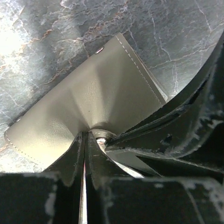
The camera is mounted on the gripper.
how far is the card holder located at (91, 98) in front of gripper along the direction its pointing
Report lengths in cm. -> Counting only the direction the gripper points, the card holder located at (91, 98) is ahead of the jaw tips by 1.3 centimetres.
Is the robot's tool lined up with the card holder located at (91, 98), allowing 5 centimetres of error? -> Yep
